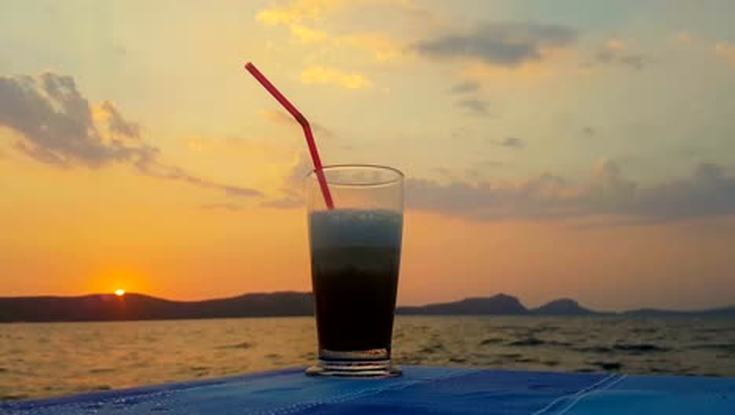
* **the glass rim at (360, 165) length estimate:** 2.8 inches.
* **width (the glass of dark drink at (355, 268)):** 2.4 inches.
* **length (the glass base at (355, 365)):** 2.5 inches.
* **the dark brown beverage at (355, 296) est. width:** 2.2 inches.
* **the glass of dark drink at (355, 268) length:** 5.9 inches.
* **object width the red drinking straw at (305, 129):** 0.2 inches.
